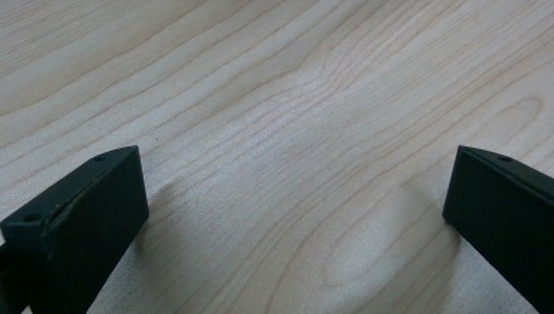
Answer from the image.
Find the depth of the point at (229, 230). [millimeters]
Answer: 125 mm
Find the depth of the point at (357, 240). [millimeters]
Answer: 124 mm
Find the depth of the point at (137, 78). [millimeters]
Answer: 149 mm
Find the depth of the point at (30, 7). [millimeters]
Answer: 174 mm
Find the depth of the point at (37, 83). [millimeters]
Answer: 151 mm
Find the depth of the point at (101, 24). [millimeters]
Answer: 167 mm
